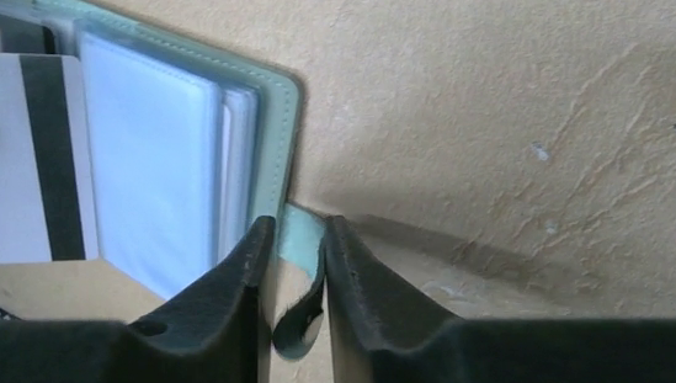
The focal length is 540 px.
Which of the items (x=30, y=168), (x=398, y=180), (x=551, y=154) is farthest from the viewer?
(x=30, y=168)

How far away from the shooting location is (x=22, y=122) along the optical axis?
6.66 inches

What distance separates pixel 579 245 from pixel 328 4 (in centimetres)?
8.3

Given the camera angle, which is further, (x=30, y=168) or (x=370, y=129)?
(x=30, y=168)

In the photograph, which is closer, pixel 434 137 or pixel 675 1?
pixel 675 1

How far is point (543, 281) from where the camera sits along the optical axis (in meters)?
0.138

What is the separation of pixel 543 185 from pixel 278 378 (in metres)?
0.132

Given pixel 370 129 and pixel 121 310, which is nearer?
pixel 370 129

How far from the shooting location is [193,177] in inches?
6.22

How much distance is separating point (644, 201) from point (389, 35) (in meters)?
0.067

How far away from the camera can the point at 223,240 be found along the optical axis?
6.58 inches

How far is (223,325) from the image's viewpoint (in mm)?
73

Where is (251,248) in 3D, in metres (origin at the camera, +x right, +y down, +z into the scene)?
(-0.019, 0.012, 0.115)

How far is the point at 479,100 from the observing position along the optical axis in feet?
0.407

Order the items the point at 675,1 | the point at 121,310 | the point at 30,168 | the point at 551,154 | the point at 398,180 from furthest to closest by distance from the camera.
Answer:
1. the point at 121,310
2. the point at 30,168
3. the point at 398,180
4. the point at 551,154
5. the point at 675,1

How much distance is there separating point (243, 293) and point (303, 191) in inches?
2.89

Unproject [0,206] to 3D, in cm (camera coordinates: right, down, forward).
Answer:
(-12.0, 0.5, 18.1)

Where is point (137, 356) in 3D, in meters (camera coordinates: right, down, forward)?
(-0.015, 0.012, 0.038)

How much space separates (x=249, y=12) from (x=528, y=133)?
7.8cm

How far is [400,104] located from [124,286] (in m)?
0.163

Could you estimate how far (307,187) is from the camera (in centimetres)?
15.9

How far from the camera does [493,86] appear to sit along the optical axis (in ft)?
0.398

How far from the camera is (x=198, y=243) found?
17.0cm
